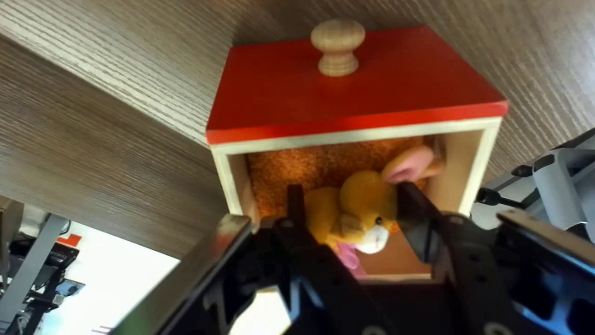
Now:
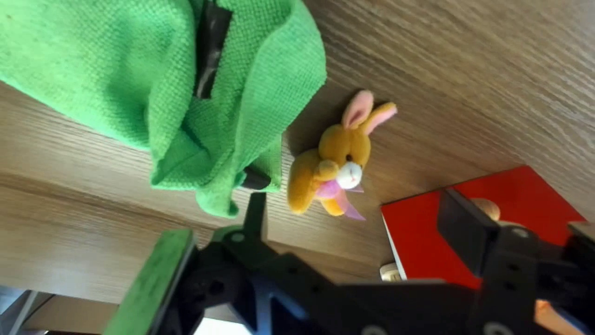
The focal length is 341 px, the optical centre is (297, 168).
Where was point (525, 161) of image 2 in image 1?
[433, 15]
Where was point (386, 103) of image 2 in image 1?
moved
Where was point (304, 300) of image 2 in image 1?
on the gripper
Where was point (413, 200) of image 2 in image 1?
[280, 41]
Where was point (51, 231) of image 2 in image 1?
out of view
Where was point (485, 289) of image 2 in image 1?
on the gripper
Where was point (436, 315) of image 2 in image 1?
on the gripper
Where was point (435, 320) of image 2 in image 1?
on the gripper
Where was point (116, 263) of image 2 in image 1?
out of view
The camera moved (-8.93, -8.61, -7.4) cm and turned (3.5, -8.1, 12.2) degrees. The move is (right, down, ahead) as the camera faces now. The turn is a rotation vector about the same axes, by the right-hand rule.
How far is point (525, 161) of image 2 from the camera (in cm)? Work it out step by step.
Same point in image 1: (433, 15)
Lens distortion: small
Without the rotation = (433, 15) rotated by (-3.5, 8.1, -12.2) degrees = (452, 0)
Shift in y = 0 - 161 = -161 px
Pixels from centre = 0 - 168 = -168 px
Depth = (focal length * move down - pixels from centre * move ahead) / shift = (341 * (-8.61) - (-168) * (-7.4)) / (-161) = (-2936.01 - 1243.2) / (-161) = -4179.21 / (-161) = 26.0 cm
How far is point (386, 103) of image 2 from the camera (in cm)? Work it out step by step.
Same point in image 1: it moved, so can't triangulate
Depth ≈ 21.6 cm
